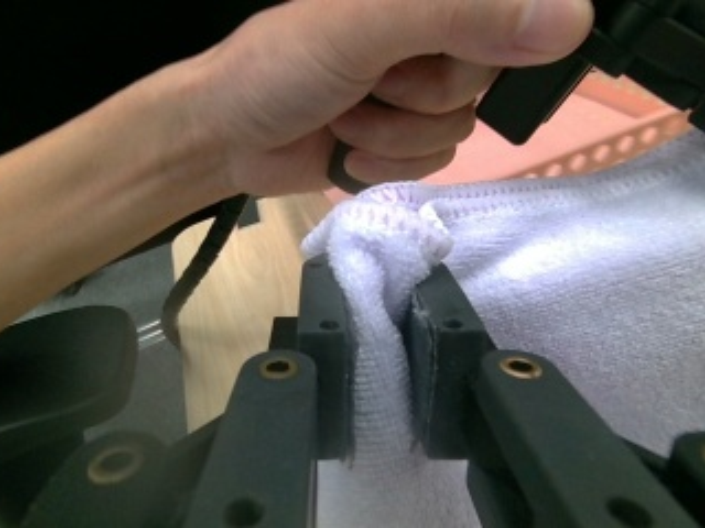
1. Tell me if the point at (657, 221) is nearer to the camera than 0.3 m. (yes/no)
Yes.
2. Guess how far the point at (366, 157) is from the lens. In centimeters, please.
17.7 cm.
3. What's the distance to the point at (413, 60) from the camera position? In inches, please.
5.9 in.
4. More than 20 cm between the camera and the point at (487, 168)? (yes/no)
Yes.
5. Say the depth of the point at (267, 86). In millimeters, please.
142 mm.
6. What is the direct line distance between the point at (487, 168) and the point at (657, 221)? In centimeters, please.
27.7 cm.
